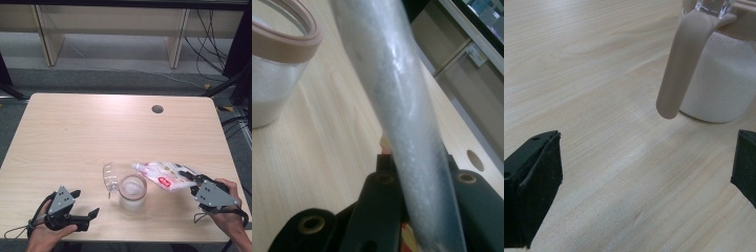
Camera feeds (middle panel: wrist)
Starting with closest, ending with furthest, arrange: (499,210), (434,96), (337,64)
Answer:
1. (499,210)
2. (337,64)
3. (434,96)

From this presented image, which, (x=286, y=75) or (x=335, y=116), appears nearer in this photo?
(x=286, y=75)

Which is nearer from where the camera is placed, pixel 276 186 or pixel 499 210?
pixel 499 210

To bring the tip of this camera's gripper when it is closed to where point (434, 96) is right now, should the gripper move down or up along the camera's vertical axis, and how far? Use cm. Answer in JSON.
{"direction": "up", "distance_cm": 7.2}

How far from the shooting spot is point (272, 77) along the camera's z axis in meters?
0.159

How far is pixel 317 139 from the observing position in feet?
0.758

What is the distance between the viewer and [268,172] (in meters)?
0.182

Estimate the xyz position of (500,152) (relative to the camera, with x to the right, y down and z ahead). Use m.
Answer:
(0.656, 0.144, 1.187)

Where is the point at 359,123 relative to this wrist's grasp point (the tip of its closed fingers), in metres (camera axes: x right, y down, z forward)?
(-0.037, -0.010, 0.174)

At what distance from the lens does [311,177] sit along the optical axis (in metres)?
0.201

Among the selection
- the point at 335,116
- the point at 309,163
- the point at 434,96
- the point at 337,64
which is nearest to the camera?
the point at 309,163

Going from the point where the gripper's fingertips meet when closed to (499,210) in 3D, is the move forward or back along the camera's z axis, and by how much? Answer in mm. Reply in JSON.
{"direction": "back", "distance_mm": 53}

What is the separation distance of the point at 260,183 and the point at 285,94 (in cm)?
7.0

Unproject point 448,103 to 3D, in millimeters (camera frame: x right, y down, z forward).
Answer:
(167, -53, 530)

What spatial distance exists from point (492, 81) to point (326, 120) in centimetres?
116.7

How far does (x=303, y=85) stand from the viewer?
0.874 ft

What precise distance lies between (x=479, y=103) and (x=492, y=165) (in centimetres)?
86.5

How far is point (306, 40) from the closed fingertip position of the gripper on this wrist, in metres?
0.097

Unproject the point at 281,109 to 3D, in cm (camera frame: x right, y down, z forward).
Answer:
(-8.7, -1.5, 21.2)

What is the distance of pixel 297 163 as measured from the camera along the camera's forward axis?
201 mm

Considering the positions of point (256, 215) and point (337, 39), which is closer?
point (256, 215)

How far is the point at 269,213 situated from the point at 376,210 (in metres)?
0.132

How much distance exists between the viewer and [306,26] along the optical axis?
17.2 cm

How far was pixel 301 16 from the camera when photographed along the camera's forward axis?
17.7 centimetres

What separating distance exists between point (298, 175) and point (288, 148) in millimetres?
27

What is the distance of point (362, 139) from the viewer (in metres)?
0.271

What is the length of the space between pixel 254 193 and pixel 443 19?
1429 mm
